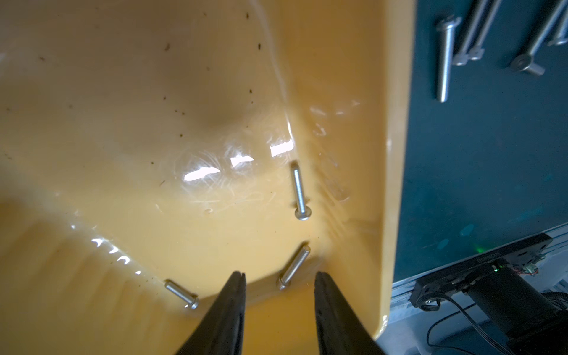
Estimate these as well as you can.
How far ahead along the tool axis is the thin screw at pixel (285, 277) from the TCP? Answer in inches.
Roughly 2.3 inches

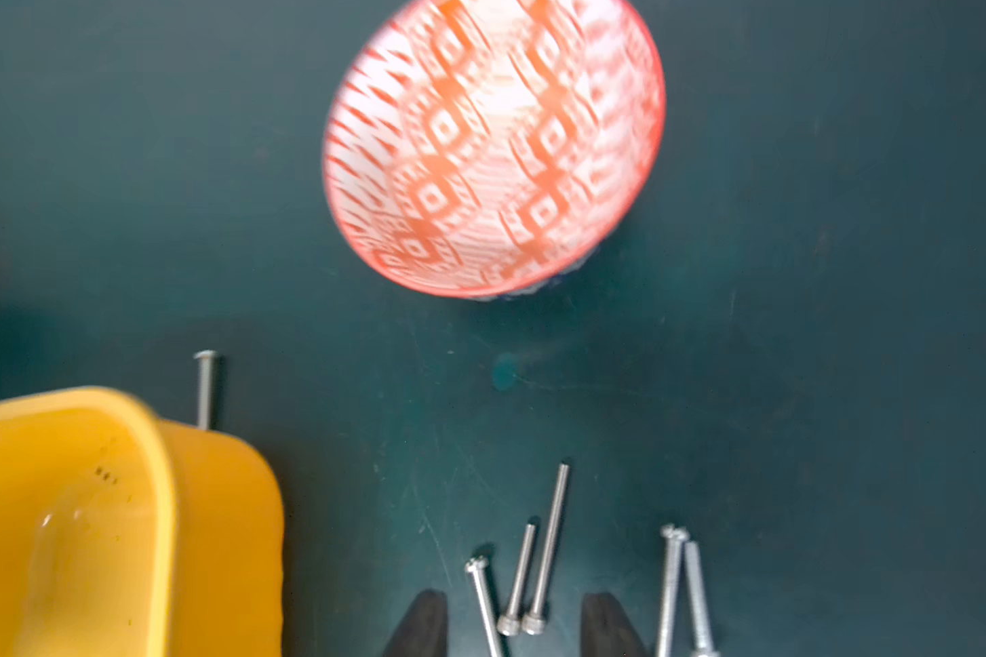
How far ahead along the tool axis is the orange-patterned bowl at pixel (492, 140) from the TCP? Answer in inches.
Roughly 6.1 inches

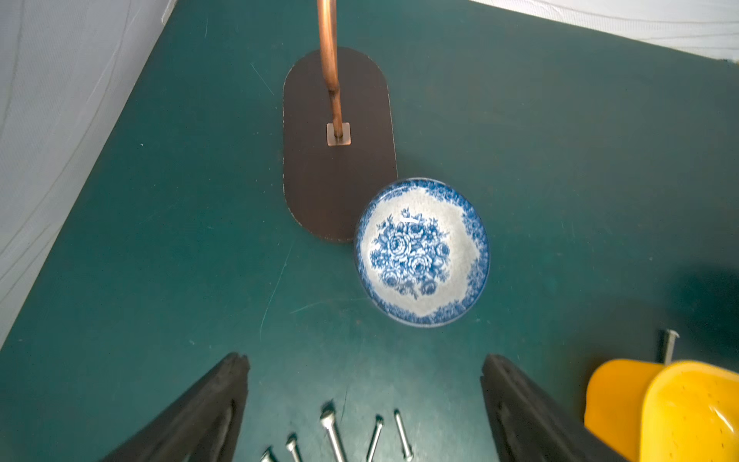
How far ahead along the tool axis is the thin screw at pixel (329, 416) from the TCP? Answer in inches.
Roughly 2.8 inches

